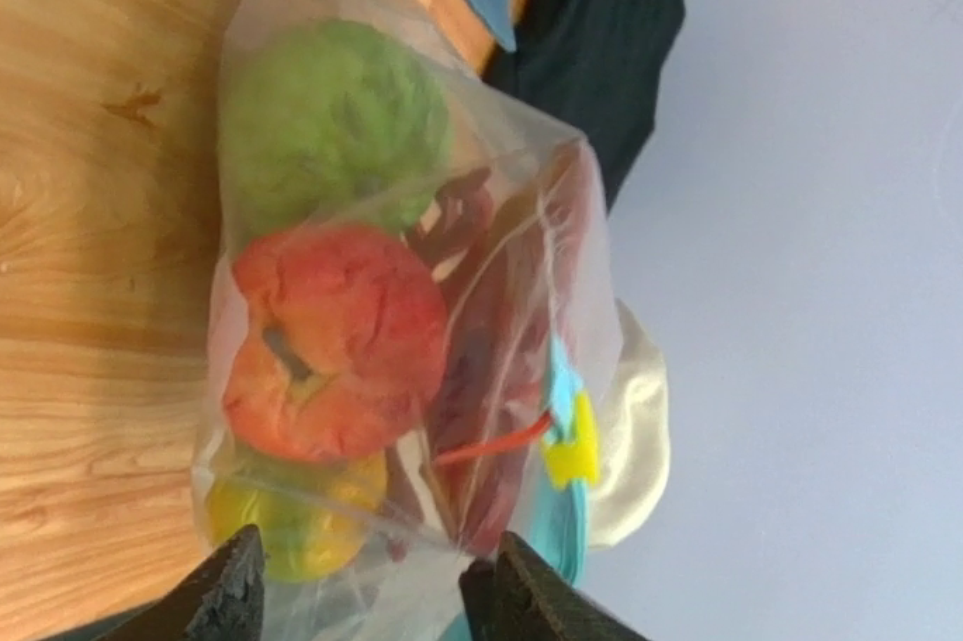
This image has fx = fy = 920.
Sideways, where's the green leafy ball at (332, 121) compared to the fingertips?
Left 1.3 centimeters.

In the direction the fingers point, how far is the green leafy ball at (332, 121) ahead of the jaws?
12.7 centimeters.

